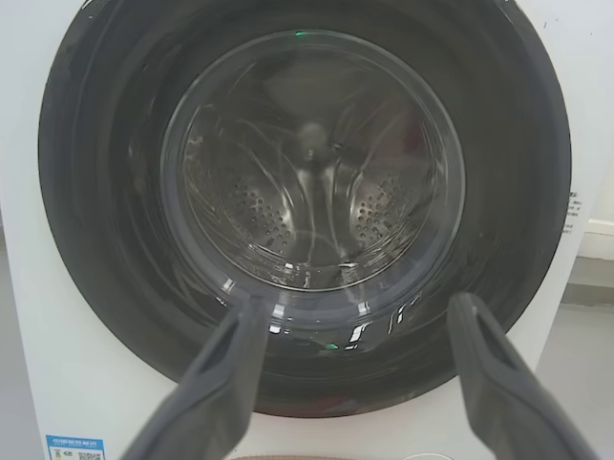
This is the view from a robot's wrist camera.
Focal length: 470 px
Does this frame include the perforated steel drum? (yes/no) yes
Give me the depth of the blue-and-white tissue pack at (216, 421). blue-and-white tissue pack not visible
